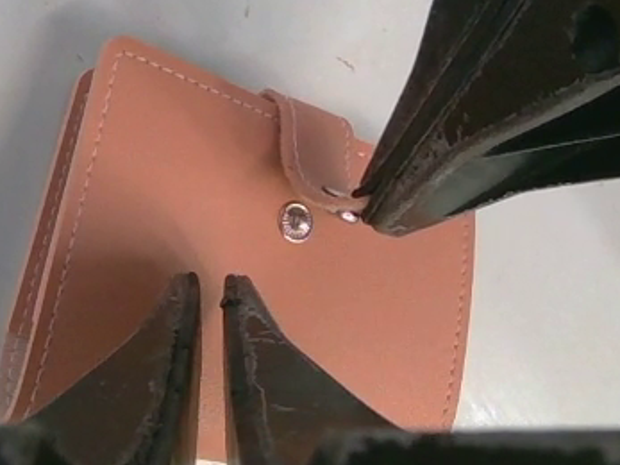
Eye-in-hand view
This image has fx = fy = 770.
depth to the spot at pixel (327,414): 83 mm
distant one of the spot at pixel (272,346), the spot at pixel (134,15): The spot at pixel (134,15)
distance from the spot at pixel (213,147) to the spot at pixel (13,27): 48 mm
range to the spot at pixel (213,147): 156 mm
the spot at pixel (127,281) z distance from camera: 142 mm
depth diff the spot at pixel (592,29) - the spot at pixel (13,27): -60 mm
